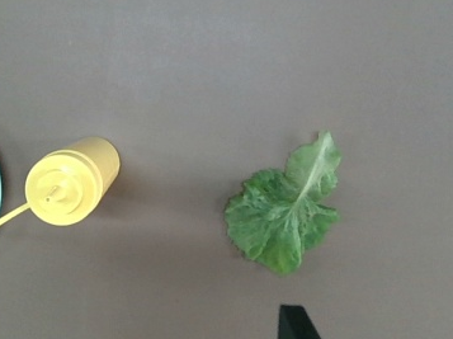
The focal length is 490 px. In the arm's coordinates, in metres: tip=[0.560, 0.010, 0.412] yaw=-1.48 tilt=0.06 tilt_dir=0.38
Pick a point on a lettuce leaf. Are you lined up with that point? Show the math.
Lettuce leaf: pixel (277, 219)
Spot straight below the gripper: (165, 167)
Gap right in the image: about 0.127 m
Gap up in the image: about -0.059 m
Image right, in the arm's axes = (cos(yaw), sin(yaw)) = (cos(-1.48), sin(-1.48)) = (0.091, -0.996)
Image up, in the arm's axes = (-sin(yaw), cos(yaw)) = (0.996, 0.091)
Move = gap right * image right + gap up * image up = 0.127 * (0.091, -0.996) + (-0.059) * (0.996, 0.091) = (-0.047, -0.132) m
Goal = tip + move = (0.560, 0.010) + (-0.047, -0.132) = (0.513, -0.122) m
Distance to move = sqrt((-0.047)^2 + (-0.132)^2) = 0.140 m
Lined up (within 0.02 m)? 0.140 >= 0.02, so no
